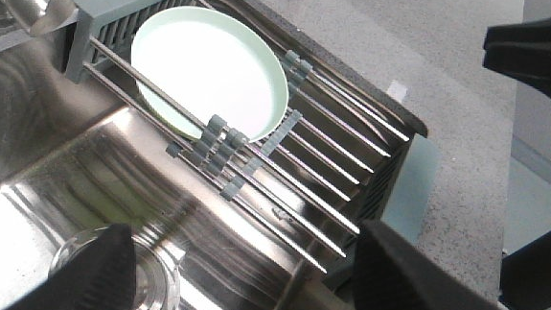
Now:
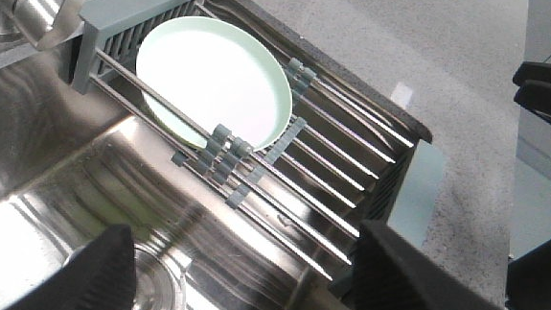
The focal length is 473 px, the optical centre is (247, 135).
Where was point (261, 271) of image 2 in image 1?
[254, 264]
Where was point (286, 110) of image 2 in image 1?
[281, 103]
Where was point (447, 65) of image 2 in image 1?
[443, 60]
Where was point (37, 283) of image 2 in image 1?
[28, 274]
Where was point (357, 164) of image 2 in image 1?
[352, 157]
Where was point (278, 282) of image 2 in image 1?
[271, 276]
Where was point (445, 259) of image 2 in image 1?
[439, 252]
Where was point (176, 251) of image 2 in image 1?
[169, 244]
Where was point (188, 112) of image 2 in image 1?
[183, 103]
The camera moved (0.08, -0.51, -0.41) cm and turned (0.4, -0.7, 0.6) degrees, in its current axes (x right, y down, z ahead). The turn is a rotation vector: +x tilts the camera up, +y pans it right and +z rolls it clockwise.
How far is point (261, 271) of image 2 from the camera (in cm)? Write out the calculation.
Same point in image 1: (254, 264)
Lens distortion: small
Corrected for the turn = (254, 264) rotated by (-0.4, 0.7, -0.6) degrees = (261, 267)
Shift in y = 267 − 271 = -4 px, too small to triangulate
Estimated depth ≈ 58.6 cm
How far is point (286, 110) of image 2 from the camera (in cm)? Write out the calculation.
Same point in image 1: (281, 103)
Lens distortion: small
Corrected for the turn = (281, 103) rotated by (-0.4, 0.7, -0.6) degrees = (286, 106)
Shift in y = 106 − 110 = -4 px, too small to triangulate
Estimated depth ≈ 55.7 cm
